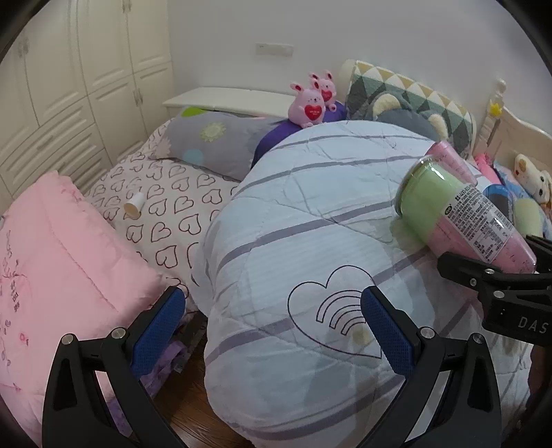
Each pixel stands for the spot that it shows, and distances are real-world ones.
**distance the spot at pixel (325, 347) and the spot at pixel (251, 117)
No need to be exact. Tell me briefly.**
Estimated: 1.04 m.

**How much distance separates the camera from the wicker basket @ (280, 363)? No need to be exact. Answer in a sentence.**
I don't see any wicker basket in this image.

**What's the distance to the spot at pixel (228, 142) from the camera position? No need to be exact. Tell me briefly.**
Roughly 0.83 m.

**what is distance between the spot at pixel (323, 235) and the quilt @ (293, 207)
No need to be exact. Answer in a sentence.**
It comes to 0.04 m.

